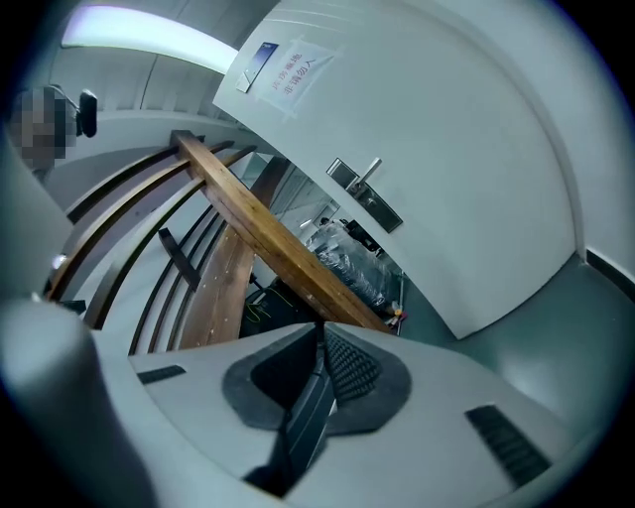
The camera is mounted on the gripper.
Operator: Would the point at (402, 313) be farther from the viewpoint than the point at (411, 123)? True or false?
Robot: True
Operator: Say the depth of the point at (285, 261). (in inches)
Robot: 27.3 in
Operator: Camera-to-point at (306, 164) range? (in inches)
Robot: 21.4 in
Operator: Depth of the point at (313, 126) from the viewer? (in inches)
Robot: 18.5 in
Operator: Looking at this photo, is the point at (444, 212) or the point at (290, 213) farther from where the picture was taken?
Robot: The point at (290, 213)
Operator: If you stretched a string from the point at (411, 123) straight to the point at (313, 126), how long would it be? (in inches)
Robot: 13.7 in
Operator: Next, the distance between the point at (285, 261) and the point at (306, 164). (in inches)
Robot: 17.1 in
